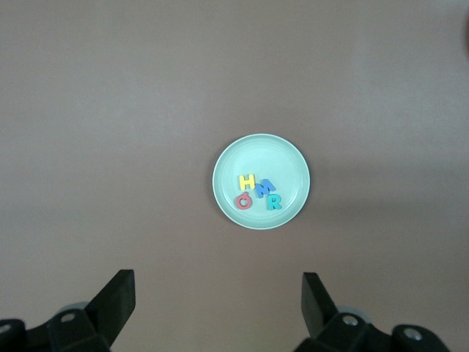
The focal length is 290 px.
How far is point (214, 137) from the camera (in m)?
0.598
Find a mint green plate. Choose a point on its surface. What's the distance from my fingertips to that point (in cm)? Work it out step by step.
Where the fingertips would meet: at (218, 286), depth ≈ 16.4 cm
Mint green plate: at (267, 157), depth ≈ 59.7 cm
Forward = object depth - fingertip depth = 59.7 - 16.4 = 43.3 cm
Right of the fingertips ≈ 7.5 cm
Down from the fingertips ≈ -10.8 cm
Total distance = sqrt(forward^2 + right^2 + down^2) = sqrt(43.3^2 + 7.5^2 + (-10.8)^2) = 45.3 cm
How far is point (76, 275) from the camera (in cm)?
64.8
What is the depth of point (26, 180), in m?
0.619
